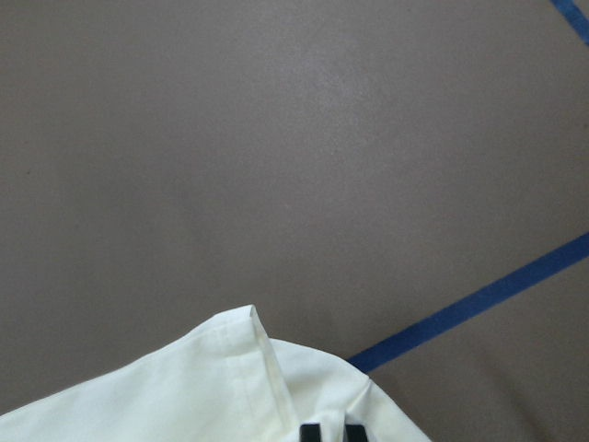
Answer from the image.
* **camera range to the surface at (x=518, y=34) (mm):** 240
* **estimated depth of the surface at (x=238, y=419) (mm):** 199
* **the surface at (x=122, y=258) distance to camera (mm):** 240
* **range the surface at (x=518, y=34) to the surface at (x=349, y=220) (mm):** 144
